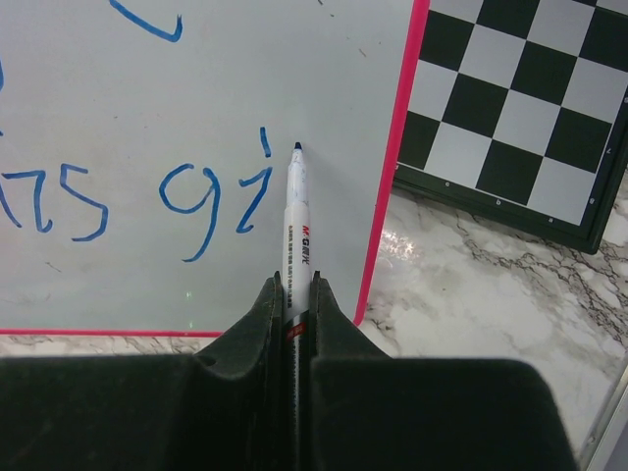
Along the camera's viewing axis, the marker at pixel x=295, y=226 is 139 millimetres out.
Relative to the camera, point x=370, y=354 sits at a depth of 77 millimetres.
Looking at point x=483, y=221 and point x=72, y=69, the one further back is point x=483, y=221.
